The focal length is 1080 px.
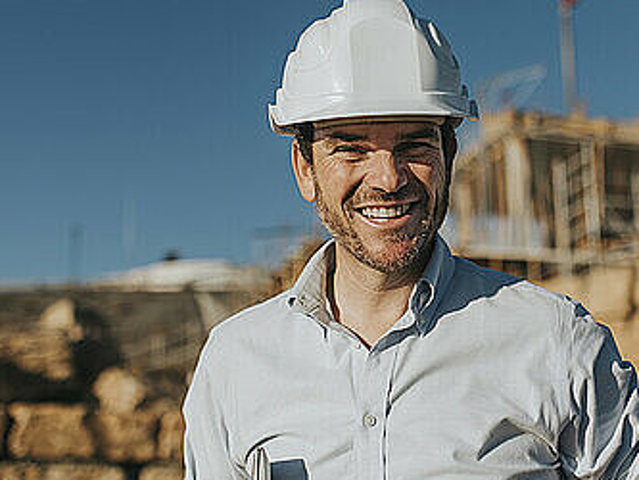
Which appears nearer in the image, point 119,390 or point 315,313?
point 315,313

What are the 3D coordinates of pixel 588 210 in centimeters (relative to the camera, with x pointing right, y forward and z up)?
(479, 1909, 53)

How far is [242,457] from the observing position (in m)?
2.04

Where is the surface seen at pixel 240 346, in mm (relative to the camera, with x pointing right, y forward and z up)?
(-150, 2089, -203)

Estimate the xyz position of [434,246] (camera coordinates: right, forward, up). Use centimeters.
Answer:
(22, 206, -1)

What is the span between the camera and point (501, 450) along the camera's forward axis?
1.85 meters

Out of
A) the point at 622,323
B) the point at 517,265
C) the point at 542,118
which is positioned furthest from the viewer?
the point at 542,118

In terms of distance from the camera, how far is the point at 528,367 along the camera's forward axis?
1871 millimetres

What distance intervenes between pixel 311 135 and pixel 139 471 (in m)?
3.83

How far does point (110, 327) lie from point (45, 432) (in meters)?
17.3

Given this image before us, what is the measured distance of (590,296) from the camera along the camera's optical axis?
29.8ft

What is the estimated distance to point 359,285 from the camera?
6.75 feet

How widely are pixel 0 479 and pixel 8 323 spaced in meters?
17.9

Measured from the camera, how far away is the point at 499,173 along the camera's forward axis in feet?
69.3

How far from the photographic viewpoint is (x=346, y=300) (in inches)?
82.3

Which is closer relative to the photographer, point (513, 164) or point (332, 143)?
point (332, 143)

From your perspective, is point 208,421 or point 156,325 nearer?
point 208,421

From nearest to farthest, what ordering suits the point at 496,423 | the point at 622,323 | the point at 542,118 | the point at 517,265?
the point at 496,423, the point at 622,323, the point at 517,265, the point at 542,118

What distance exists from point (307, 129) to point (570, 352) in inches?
25.6

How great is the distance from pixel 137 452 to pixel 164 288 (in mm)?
18351

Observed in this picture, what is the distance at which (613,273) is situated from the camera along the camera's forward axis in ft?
28.8

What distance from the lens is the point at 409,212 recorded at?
1.97 metres

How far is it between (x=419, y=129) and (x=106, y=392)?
18.5ft
